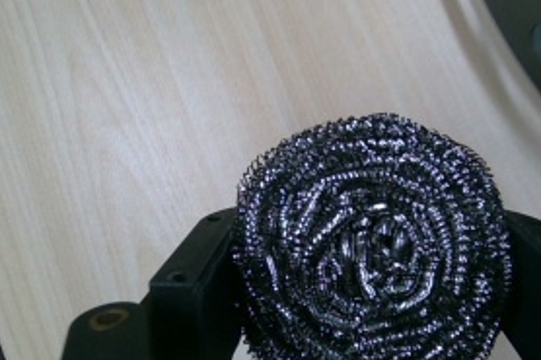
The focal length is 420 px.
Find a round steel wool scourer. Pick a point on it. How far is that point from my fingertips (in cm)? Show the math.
Where the fingertips would meet: pixel (359, 228), depth ~ 11.2 cm
Round steel wool scourer: pixel (370, 248), depth ~ 7.9 cm
Ahead = object depth - fingertip depth = 7.9 - 11.2 = -3.3 cm
Right of the fingertips ~ -0.1 cm
Down from the fingertips ~ 0.2 cm
Distance = sqrt(ahead**2 + right**2 + down**2) = sqrt((-3.3)**2 + (-0.1)**2 + 0.2**2) = 3.3 cm
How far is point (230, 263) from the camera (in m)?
0.082
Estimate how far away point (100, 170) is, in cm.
17.3
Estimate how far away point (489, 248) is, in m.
0.082
